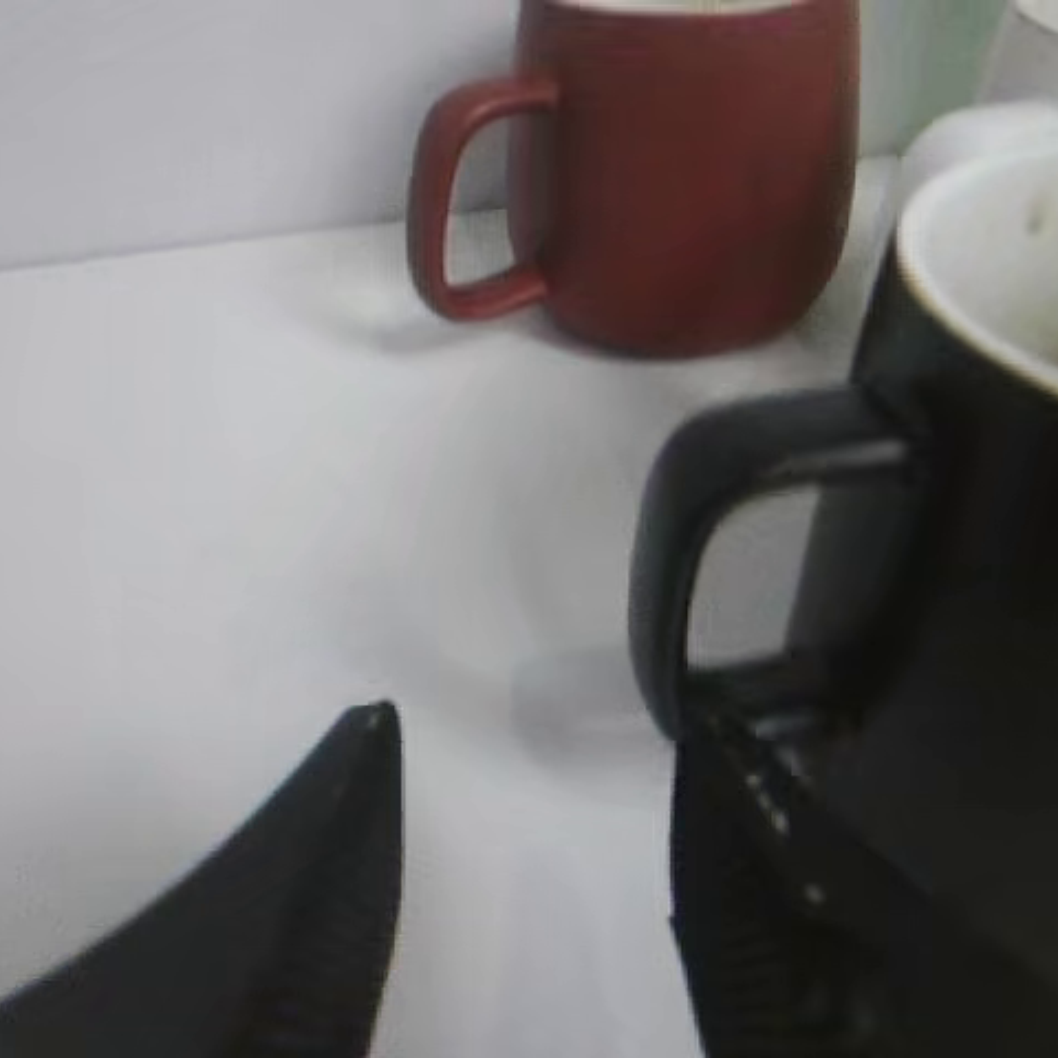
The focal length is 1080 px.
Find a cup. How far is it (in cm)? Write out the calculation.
Location: (682, 164)
Edge pixels: (413, 178), (851, 178)
Size in pixels = 851 - 413 = 438 px
Physical size ≈ 10.7 cm
Distance from the camera = focal length · physical size / size in pixels = 1080 · 10.7 / 438 = 26.4 cm
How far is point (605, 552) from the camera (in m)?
0.21
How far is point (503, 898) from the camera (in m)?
0.15
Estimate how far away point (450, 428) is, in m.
0.25
